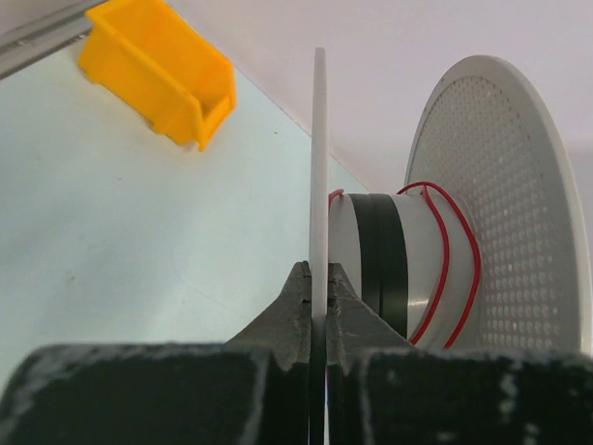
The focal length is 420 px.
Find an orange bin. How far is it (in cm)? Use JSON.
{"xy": [139, 24], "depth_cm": 50.5}
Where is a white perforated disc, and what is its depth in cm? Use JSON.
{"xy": [487, 150], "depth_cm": 14.8}
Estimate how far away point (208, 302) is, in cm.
45.4
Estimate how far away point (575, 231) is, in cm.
10.2
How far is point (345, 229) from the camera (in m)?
0.167
